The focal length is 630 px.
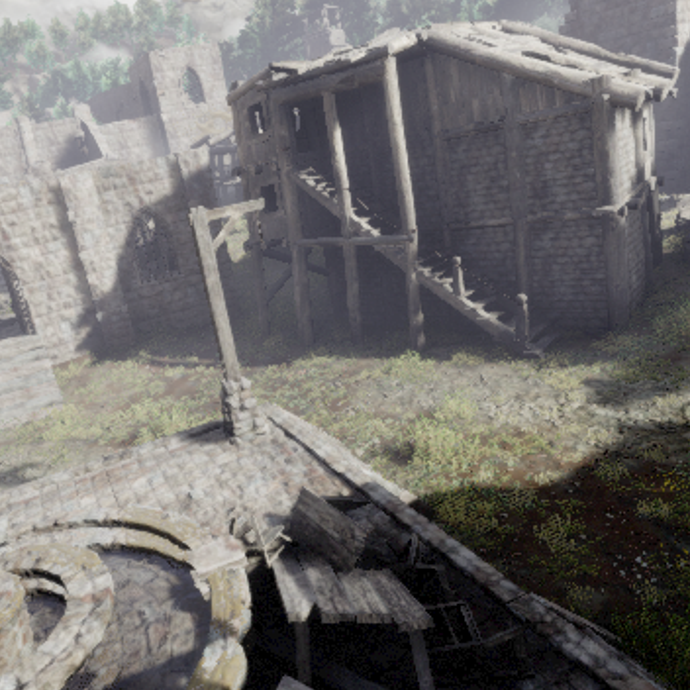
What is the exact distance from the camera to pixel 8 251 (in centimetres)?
2354

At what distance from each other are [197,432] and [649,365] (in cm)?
1133

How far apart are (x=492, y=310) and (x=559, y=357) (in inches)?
146

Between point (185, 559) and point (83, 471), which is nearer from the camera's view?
point (185, 559)

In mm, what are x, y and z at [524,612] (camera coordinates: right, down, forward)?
(1954, 3026, 7433)

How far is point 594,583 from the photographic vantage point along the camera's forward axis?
10140 mm

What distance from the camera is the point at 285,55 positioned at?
76938mm

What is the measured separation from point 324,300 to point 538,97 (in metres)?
12.4

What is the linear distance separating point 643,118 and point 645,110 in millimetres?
228

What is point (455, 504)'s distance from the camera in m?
12.3

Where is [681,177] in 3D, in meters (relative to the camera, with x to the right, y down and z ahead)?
(14.41, -7.34, 30.47)

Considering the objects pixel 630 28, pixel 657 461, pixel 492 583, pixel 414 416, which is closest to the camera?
pixel 492 583

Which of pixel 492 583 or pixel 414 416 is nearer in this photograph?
pixel 492 583

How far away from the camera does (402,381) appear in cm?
1892

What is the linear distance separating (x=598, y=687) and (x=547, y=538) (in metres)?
4.71

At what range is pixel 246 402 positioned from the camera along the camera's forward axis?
12.8m

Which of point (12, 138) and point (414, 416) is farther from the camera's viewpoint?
point (12, 138)

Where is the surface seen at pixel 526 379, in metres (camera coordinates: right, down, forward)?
(4.71, 0.94, 17.87)

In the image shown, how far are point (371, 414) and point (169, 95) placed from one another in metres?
40.8

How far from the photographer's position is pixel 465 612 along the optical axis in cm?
691

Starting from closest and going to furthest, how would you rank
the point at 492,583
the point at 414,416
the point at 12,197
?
the point at 492,583, the point at 414,416, the point at 12,197

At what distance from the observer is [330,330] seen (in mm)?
24893

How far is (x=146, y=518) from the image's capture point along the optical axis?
900cm
